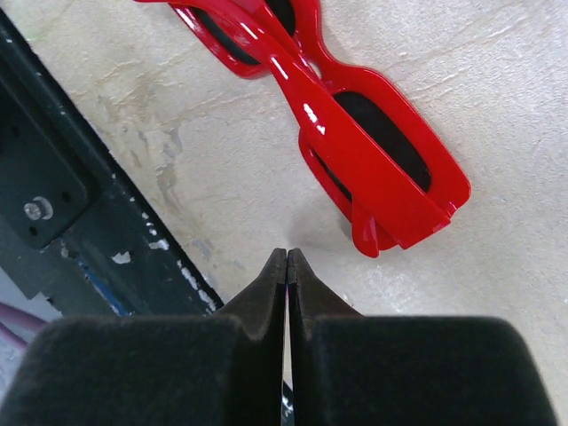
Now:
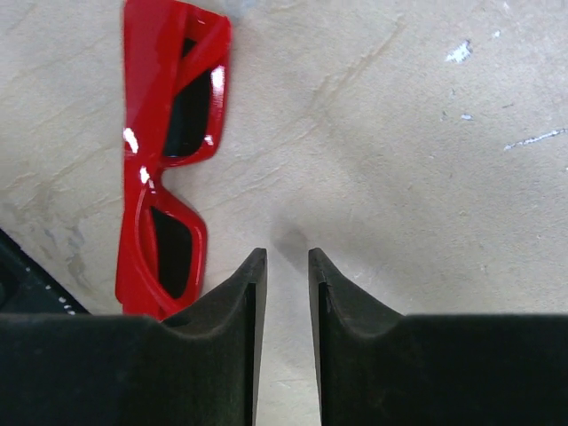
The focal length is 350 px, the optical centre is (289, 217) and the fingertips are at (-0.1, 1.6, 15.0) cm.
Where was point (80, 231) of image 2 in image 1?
[179, 136]
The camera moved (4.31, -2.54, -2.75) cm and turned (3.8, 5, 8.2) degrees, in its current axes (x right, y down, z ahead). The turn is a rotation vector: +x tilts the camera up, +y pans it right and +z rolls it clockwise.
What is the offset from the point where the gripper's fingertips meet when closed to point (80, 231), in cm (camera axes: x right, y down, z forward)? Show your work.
Same point in image 1: (179, 136)
Lens distortion: small
Corrected for the turn = (179, 136) rotated by (-3.8, -5, -8.2) degrees = (137, 177)
Disparity in x = 137 - 80 = 57 px
Pixels from centre = 137 - 289 = -152 px
Depth = (focal length * move right - pixels from centre * move ahead) / disparity = (350 * 4.31 - (-152) * (-2.75)) / 57 = (1508.5 - 418) / 57 = 1090.5 / 57 = 19.1 cm
Right of the camera ≈ -11.6 cm
Down from the camera ≈ 0.7 cm
From the fingertips = (right, down, depth) - fingertips = (-11.6, 0.7, 19.1) - (-0.1, 1.6, 15.0) = (-11.5, -0.9, 4.1) cm
If I closed now, would that point be between the fingertips? no
